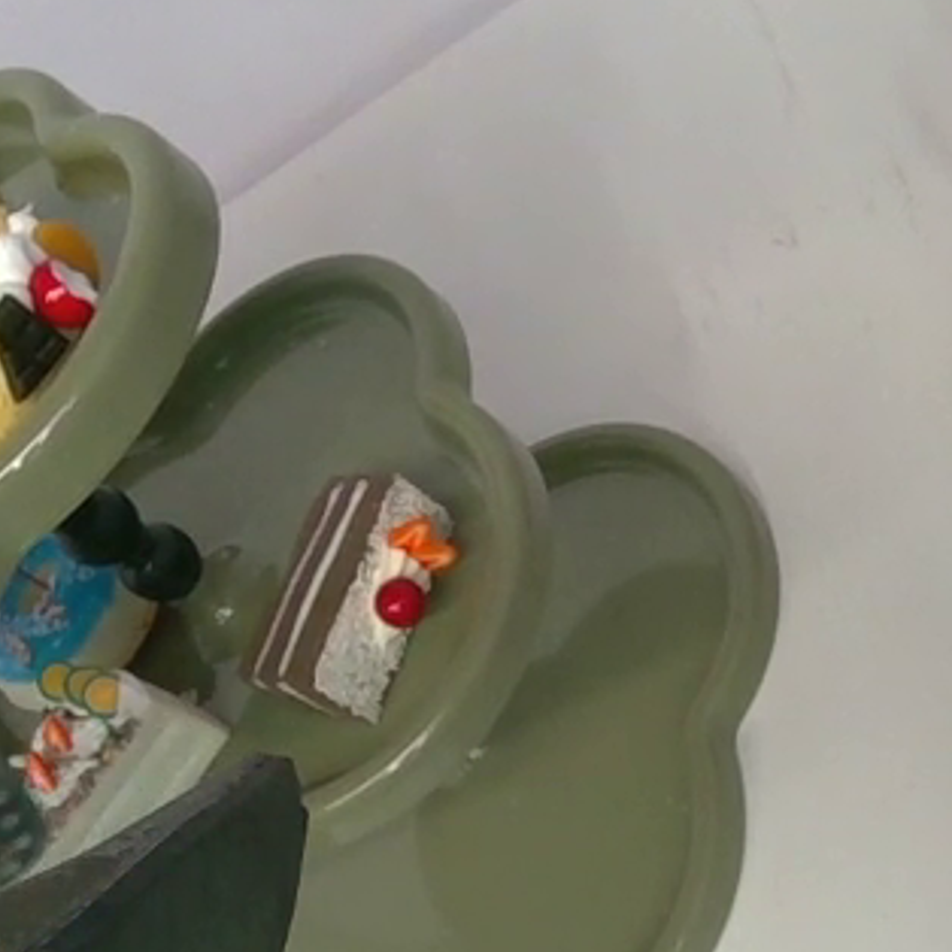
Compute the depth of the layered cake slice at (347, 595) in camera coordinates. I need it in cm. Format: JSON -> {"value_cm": 34.1}
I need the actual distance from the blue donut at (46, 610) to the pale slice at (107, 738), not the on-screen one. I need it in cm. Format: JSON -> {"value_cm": 4.0}
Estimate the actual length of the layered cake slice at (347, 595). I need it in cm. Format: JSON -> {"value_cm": 6.6}
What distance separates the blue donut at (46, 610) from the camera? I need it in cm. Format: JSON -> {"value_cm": 36.5}
